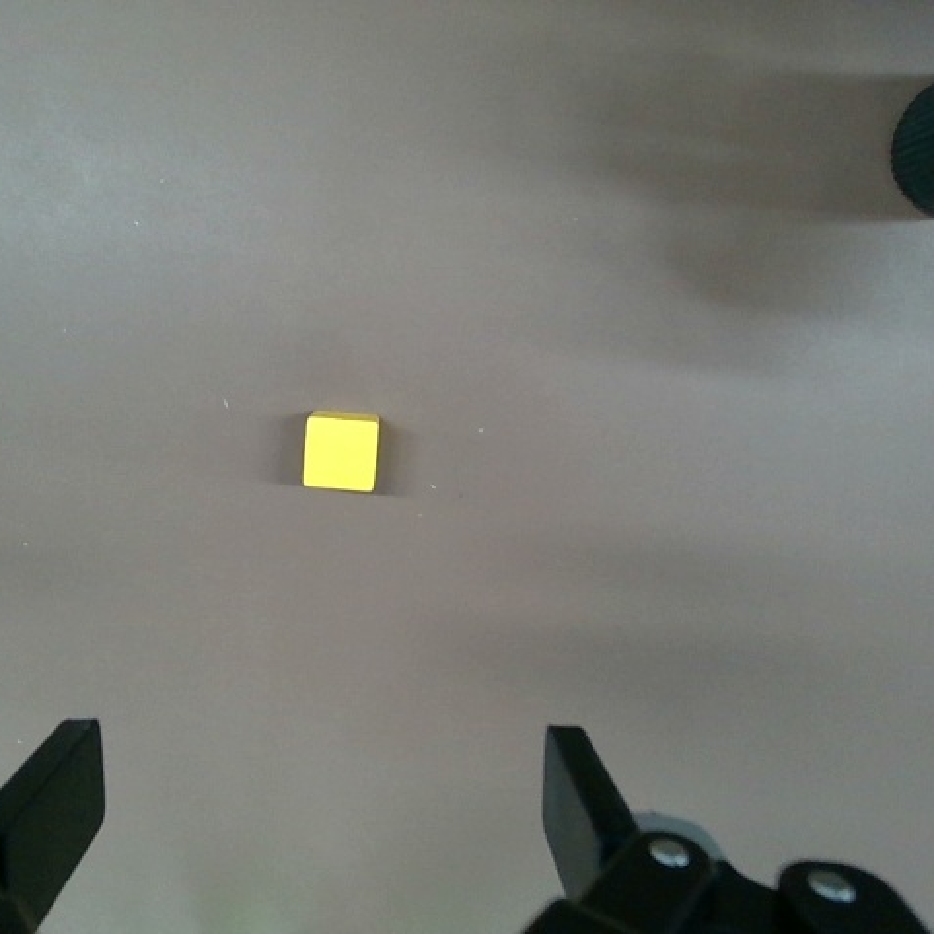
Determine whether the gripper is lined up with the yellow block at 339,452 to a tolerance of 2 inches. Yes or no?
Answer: Yes.
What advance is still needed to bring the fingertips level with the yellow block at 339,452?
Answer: About 37 centimetres.
